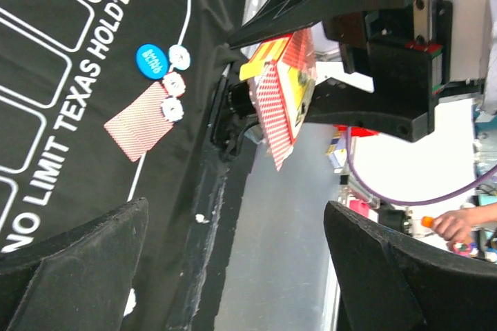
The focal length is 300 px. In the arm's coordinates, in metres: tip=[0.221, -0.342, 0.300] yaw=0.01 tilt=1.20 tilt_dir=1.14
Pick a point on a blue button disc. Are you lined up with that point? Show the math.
Blue button disc: pixel (152, 58)
Going straight down, the gripper lands at: (52, 204)
Error right in the image ~ 0.112 m
Error up in the image ~ 0.213 m
Image right, in the arm's axes = (cos(yaw), sin(yaw)) = (cos(0.01), sin(0.01)) = (1.000, 0.010)
Image up, in the arm's axes = (-sin(yaw), cos(yaw)) = (-0.010, 1.000)
Move = error right * image right + error up * image up = 0.112 * (1.000, 0.010) + 0.213 * (-0.010, 1.000) = (0.110, 0.214) m
Target = tip + move = (0.221, -0.342) + (0.110, 0.214) = (0.331, -0.128) m
Distance to move = sqrt(0.110**2 + 0.214**2) = 0.241 m
Lined up (within 0.02 m)? 0.241 >= 0.02, so no
